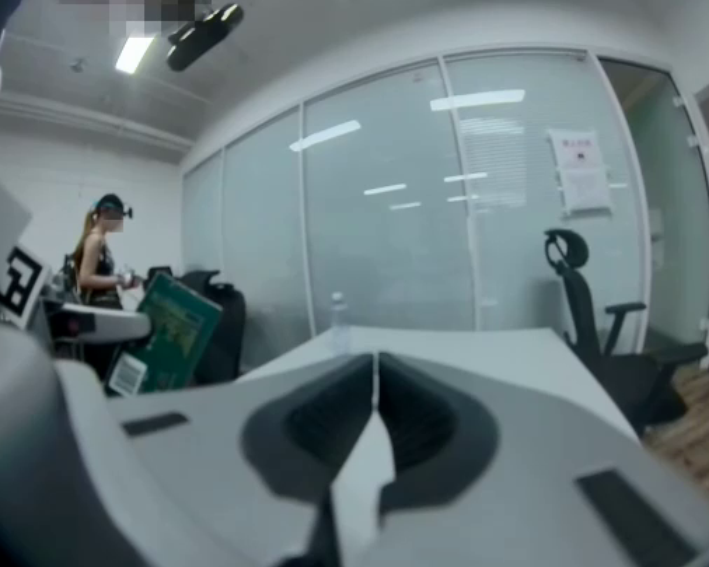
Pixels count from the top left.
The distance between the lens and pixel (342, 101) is 115.9 cm.
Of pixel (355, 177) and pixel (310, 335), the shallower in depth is pixel (355, 177).
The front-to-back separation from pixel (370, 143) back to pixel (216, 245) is 86.2 cm.
